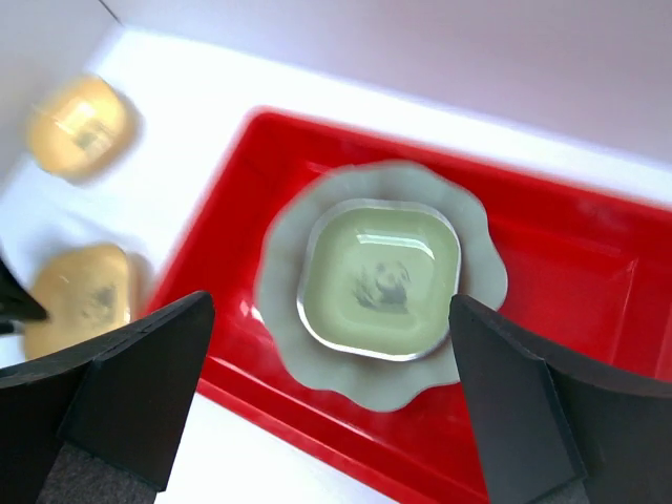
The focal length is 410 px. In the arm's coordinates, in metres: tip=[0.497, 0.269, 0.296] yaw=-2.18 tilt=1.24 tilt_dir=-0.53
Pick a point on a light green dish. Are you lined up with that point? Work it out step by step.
Light green dish: pixel (381, 270)
Where the gripper would land if it went straight down: (397, 361)
Gap right in the image ≈ -0.015 m
Gap up in the image ≈ 0.090 m
Image right, in the arm's axes = (cos(yaw), sin(yaw)) = (cos(-2.18), sin(-2.18)) = (-0.572, -0.820)
Image up, in the arm's axes = (-sin(yaw), cos(yaw)) = (0.820, -0.572)
Move = gap right × image right + gap up × image up = -0.015 × (-0.572, -0.820) + 0.090 × (0.820, -0.572) = (0.082, -0.039) m
New position = tip + move = (0.497, 0.269) + (0.082, -0.039) = (0.579, 0.230) m
Distance to move = √(0.082² + (-0.039)²) = 0.091 m
Lined up (within 0.02 m)? 0.091 ≥ 0.02, so no
